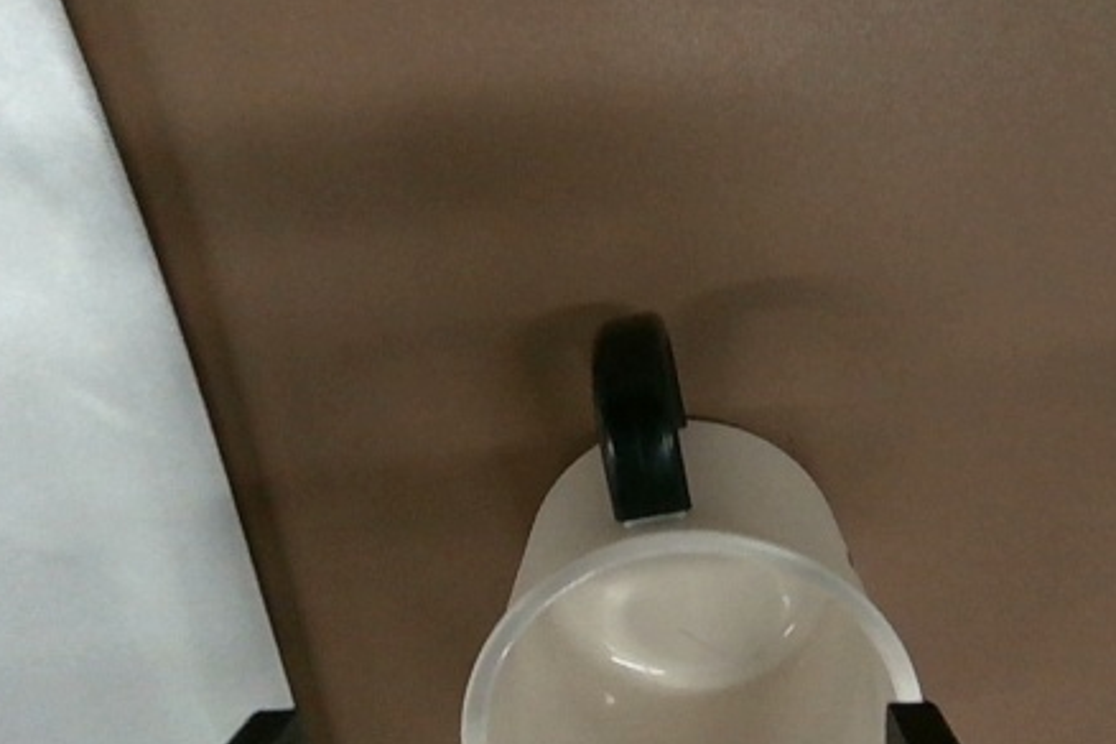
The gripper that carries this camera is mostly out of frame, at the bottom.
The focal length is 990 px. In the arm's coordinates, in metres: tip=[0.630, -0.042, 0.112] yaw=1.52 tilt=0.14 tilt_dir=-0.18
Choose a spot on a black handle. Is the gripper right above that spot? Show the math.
Black handle: pixel (638, 383)
Spot straight below the gripper: (627, 471)
Gap right in the image ≈ 0.006 m
Gap up in the image ≈ 0.043 m
Image right, in the arm's axes = (cos(yaw), sin(yaw)) = (cos(1.52), sin(1.52)) = (0.051, 0.999)
Image up, in the arm's axes = (-sin(yaw), cos(yaw)) = (-0.999, 0.051)
Move = gap right * image right + gap up * image up = 0.006 * (0.051, 0.999) + 0.043 * (-0.999, 0.051) = (-0.043, 0.008) m
Goal = tip + move = (0.630, -0.042) + (-0.043, 0.008) = (0.587, -0.034) m
Distance to move = sqrt((-0.043)^2 + 0.008^2) = 0.044 m
Lined up (within 0.02 m)? 0.044 >= 0.02, so no
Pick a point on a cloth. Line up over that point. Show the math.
Cloth: pixel (59, 638)
Spot straight below the gripper: (627, 471)
Gap right in the image ≈ -0.169 m
Gap up in the image ≈ -0.051 m
Image right, in the arm's axes = (cos(yaw), sin(yaw)) = (cos(1.52), sin(1.52)) = (0.051, 0.999)
Image up, in the arm's axes = (-sin(yaw), cos(yaw)) = (-0.999, 0.051)
Move = gap right * image right + gap up * image up = -0.169 * (0.051, 0.999) + (-0.051) * (-0.999, 0.051) = (0.042, -0.171) m
Goal = tip + move = (0.630, -0.042) + (0.042, -0.171) = (0.672, -0.213) m
Distance to move = sqrt(0.042^2 + (-0.171)^2) = 0.176 m
Lined up already (within 0.02 m)? 0.176 >= 0.02, so no
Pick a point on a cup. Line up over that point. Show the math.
Cup: pixel (689, 673)
Spot straight below the gripper: (627, 471)
Gap right in the image ≈ 0.016 m
Gap up in the image ≈ -0.062 m
Image right, in the arm's axes = (cos(yaw), sin(yaw)) = (cos(1.52), sin(1.52)) = (0.051, 0.999)
Image up, in the arm's axes = (-sin(yaw), cos(yaw)) = (-0.999, 0.051)
Move = gap right * image right + gap up * image up = 0.016 * (0.051, 0.999) + (-0.062) * (-0.999, 0.051) = (0.063, 0.013) m
Goal = tip + move = (0.630, -0.042) + (0.063, 0.013) = (0.693, -0.029) m
Distance to move = sqrt(0.063^2 + 0.013^2) = 0.064 m
Lined up already (within 0.02 m)? 0.064 >= 0.02, so no
